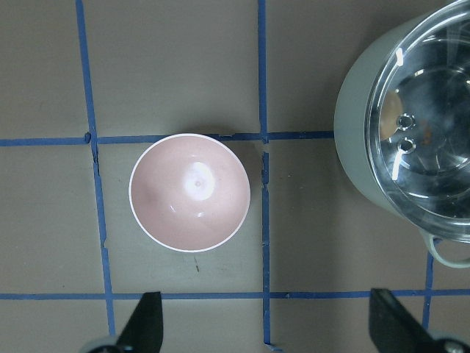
Centering the claw on the pink bowl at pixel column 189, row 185 means moving it 7.8 cm to the left and 1.3 cm up.
